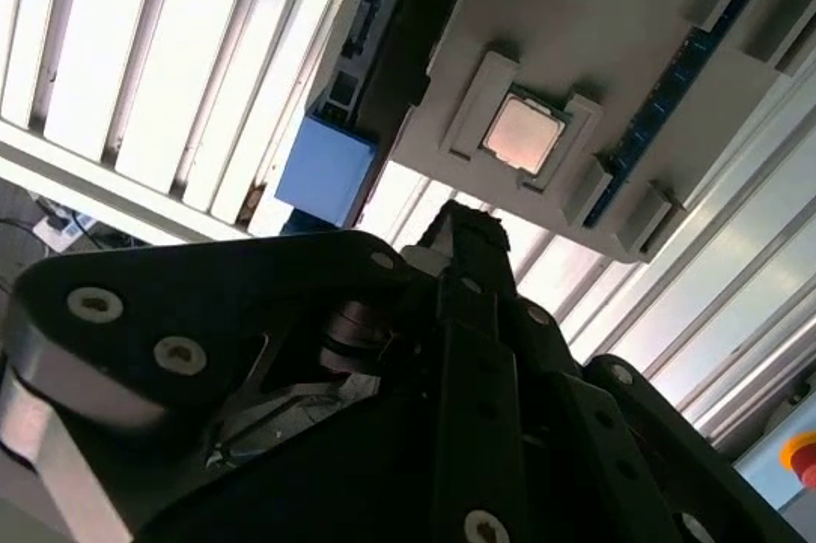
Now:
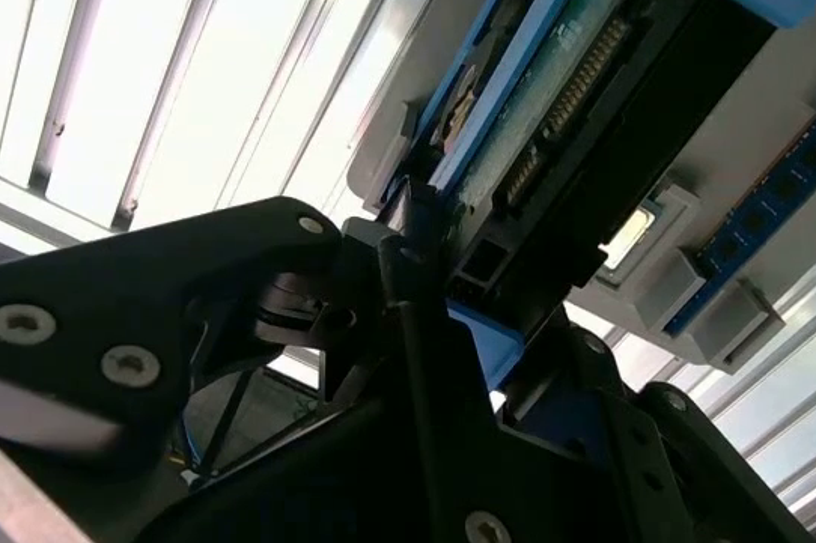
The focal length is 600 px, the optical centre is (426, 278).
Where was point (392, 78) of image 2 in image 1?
[331, 14]
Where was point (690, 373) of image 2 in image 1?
[615, 274]
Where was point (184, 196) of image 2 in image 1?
[163, 131]
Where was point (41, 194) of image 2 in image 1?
[39, 134]
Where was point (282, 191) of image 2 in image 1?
[247, 122]
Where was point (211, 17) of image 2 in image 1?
out of view
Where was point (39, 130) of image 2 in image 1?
[35, 78]
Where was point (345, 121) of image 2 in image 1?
[296, 55]
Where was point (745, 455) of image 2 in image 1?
[676, 350]
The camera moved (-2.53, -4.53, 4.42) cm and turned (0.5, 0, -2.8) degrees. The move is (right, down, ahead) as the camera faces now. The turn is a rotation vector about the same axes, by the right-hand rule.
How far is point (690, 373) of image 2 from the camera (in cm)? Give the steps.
Same point in image 1: (615, 274)
Lens distortion: small
Corrected for the turn = (615, 274) rotated by (-0.5, 0, 2.8) degrees = (615, 288)
Disparity in y = 288 - 373 = -85 px
Pixels from centre = 288 - 278 = 10 px
Depth = (focal length · move down - pixels from centre · move ahead) / disparity = (600 · (-4.53) - 10 · 4.42) / (-85) = (-2718 - 44.2) / (-85) = -2762.2 / (-85) = 32.5 cm
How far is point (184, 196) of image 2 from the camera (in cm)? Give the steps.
Same point in image 1: (163, 131)
Lens distortion: small
Corrected for the turn = (163, 131) rotated by (-0.5, 0, 2.8) degrees = (171, 124)
Disparity in y = 124 - 196 = -72 px
Pixels from centre = 124 - 278 = -154 px
Depth = (focal length · move down - pixels from centre · move ahead) / disparity = (600 · (-4.53) - (-154) · 4.42) / (-72) = (-2718 - (-680.68)) / (-72) = -2037.32 / (-72) = 28.3 cm
